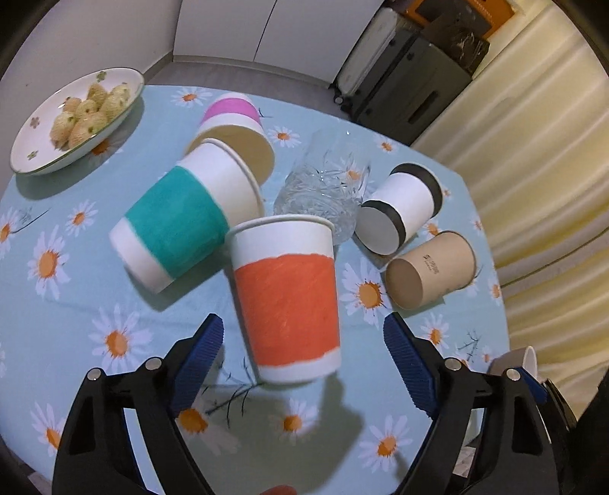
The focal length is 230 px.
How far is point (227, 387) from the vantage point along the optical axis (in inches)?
5.55

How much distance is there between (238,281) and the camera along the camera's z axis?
13.4 centimetres

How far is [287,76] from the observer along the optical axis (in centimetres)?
111.3

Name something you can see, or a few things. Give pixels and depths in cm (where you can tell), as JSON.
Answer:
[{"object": "orange-banded cup", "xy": [287, 301], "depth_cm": 12.1}, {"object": "daisy tablecloth", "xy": [75, 304]}]

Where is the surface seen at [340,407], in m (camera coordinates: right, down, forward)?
(0.028, 0.125, 0.163)

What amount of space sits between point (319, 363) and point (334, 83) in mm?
1563

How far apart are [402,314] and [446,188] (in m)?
0.289

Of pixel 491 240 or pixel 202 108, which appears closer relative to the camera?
pixel 202 108

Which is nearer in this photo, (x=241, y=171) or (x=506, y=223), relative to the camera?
(x=241, y=171)

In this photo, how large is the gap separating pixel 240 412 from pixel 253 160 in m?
0.183

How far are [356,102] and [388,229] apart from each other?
1.147m

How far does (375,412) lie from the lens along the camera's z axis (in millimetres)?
170

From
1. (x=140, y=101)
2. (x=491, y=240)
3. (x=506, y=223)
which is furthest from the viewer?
(x=491, y=240)

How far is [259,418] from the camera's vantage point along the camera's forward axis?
139mm

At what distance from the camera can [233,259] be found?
137mm

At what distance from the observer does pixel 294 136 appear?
0.264 meters

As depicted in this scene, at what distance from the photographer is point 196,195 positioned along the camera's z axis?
0.120 metres

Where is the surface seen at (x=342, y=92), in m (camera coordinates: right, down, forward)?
(0.210, -0.939, 1.116)
